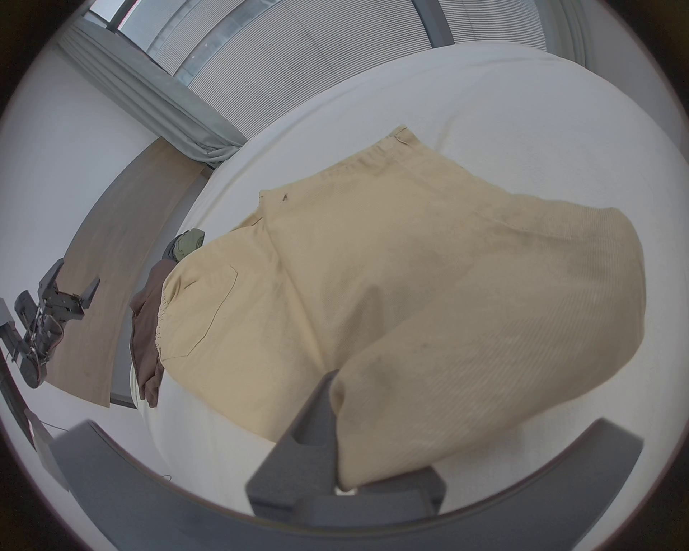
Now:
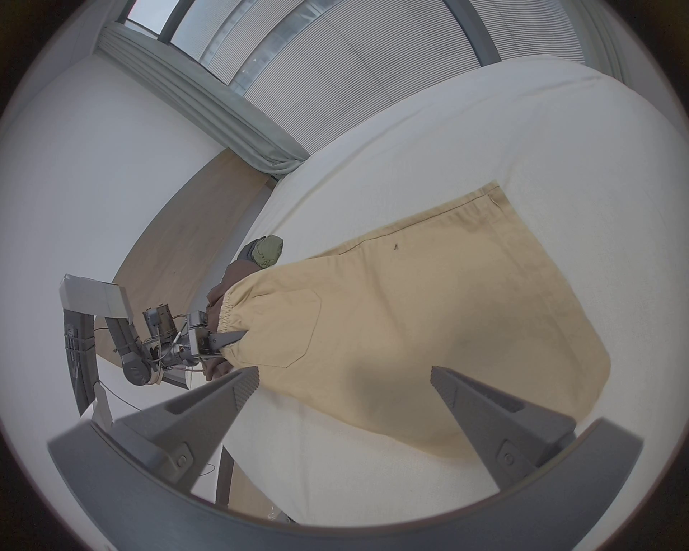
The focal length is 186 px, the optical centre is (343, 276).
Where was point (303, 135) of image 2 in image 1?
[241, 119]
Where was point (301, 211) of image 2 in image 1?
[225, 198]
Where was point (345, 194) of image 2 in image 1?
[265, 174]
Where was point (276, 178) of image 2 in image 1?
[212, 166]
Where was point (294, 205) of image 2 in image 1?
[219, 193]
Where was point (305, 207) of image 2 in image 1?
[229, 194]
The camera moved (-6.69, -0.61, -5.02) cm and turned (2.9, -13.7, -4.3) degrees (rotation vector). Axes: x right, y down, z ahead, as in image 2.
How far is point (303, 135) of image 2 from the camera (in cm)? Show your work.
Same point in image 1: (241, 119)
Lens distortion: too large to triangulate
Estimated depth ≈ 107.8 cm
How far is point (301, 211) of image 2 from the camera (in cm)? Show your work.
Same point in image 1: (225, 198)
Lens distortion: too large to triangulate
Estimated depth ≈ 58.1 cm
